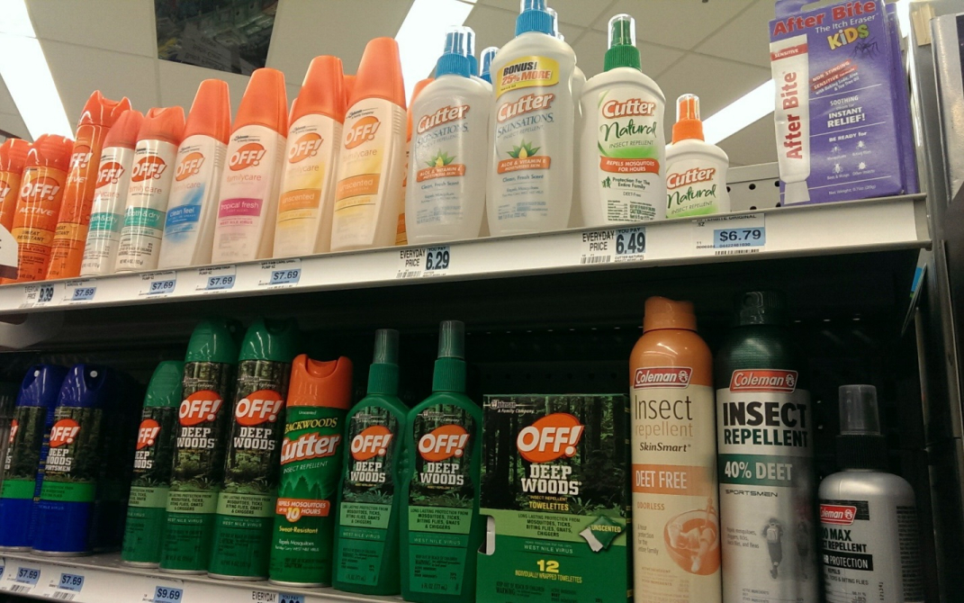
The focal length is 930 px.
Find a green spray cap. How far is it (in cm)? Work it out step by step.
Pixel: (450, 357)
Opposite edges: (448, 391), (453, 320)
Apparent span = √((453 - 448)² + (391 - 320)²) = 71 px
Physical span ≈ 4.8 cm
Distance from the camera = focal length · physical span / apparent span = 930 · 4.8 / 71 = 62.9 cm
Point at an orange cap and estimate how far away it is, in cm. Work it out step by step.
Pixel: (380, 73)
Opposite edges: (377, 97), (383, 38)
Apparent span = √((383 - 377)² + (97 - 38)²) = 59 px
Physical span ≈ 4.6 cm
Distance from the camera = focal length · physical span / apparent span = 930 · 4.6 / 59 = 72.5 cm
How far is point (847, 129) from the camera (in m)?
0.55
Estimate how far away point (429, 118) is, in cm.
66.0
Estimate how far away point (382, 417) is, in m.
0.64
